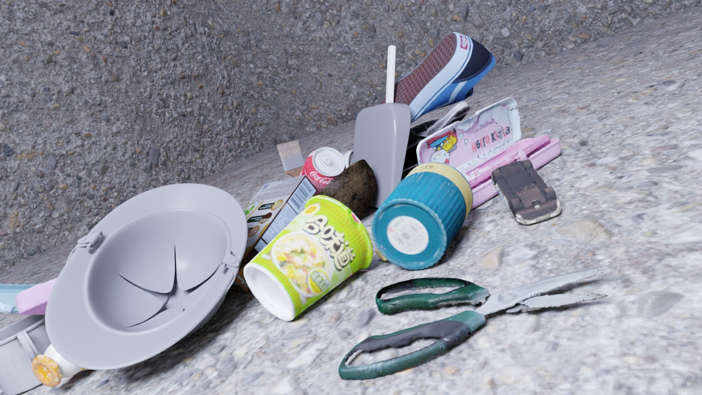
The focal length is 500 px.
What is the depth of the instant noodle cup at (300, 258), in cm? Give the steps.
Edge pixels: (264, 307), (356, 215)
Physical size ~ 13.5 cm
Apparent size = sqrt((356 - 264)**2 + (307 - 215)**2) = 130 px
Distance = focal length * physical size / apparent size = 500 * 13.5 / 130 = 51.9 cm
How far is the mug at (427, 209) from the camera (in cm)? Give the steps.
Edge pixels: (452, 166), (390, 262)
Physical size ~ 12.3 cm
Apparent size = sqrt((452 - 390)**2 + (262 - 166)**2) = 114 px
Distance = focal length * physical size / apparent size = 500 * 12.3 / 114 = 53.9 cm
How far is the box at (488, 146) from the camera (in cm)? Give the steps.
Edge pixels: (419, 164), (516, 103)
Physical size ~ 15.5 cm
Apparent size = sqrt((516 - 419)**2 + (164 - 103)**2) = 115 px
Distance = focal length * physical size / apparent size = 500 * 15.5 / 115 = 67.4 cm
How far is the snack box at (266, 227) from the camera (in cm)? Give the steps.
Edge pixels: (306, 178), (234, 283)
Physical size ~ 18.0 cm
Apparent size = sqrt((306 - 234)**2 + (283 - 178)**2) = 127 px
Distance = focal length * physical size / apparent size = 500 * 18.0 / 127 = 70.9 cm
